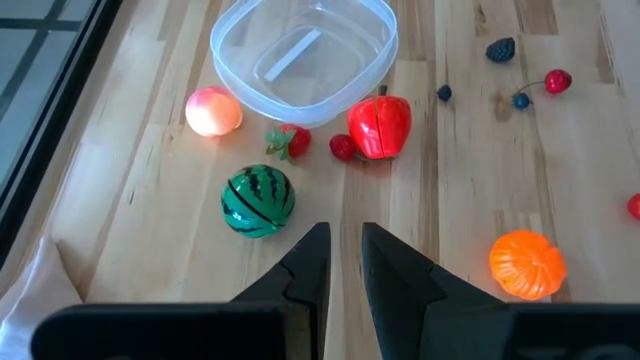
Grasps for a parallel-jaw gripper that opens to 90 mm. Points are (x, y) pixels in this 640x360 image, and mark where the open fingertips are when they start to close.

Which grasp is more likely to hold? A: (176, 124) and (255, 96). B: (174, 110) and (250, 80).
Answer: A

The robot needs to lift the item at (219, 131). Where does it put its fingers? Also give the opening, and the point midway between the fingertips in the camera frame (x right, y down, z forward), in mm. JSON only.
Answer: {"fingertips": [[186, 142], [248, 93]], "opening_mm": 82, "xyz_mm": [-108, -68, 333]}

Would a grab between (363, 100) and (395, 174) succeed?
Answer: Yes

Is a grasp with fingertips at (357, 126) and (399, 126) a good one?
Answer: No

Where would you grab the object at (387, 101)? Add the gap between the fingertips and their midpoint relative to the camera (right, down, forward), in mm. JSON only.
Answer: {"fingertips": [[346, 111], [405, 159]], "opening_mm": 74, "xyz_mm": [49, -46, 304]}

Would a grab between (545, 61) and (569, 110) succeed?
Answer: Yes

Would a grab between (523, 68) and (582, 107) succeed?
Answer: Yes

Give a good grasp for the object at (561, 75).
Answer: [[533, 73], [574, 97]]

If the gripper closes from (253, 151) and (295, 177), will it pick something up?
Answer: No

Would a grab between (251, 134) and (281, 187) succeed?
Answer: No

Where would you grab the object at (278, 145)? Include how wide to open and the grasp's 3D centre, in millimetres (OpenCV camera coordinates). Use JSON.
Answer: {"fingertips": [[273, 122], [306, 172]], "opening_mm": 67, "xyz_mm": [-33, -36, 320]}

